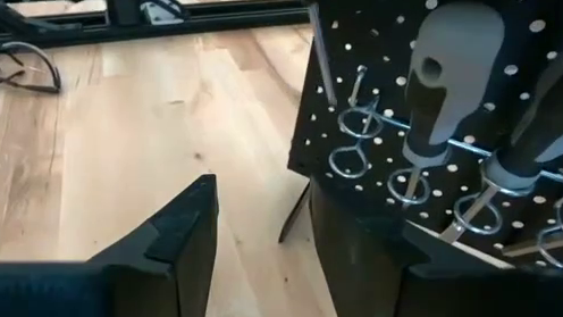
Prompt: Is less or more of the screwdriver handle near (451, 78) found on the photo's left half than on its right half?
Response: less

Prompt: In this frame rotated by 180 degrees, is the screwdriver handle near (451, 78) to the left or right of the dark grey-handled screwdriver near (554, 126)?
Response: right

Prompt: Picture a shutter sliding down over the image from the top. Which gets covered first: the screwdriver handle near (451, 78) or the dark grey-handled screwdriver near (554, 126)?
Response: the screwdriver handle

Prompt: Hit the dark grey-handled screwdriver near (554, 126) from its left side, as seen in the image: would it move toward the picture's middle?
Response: no

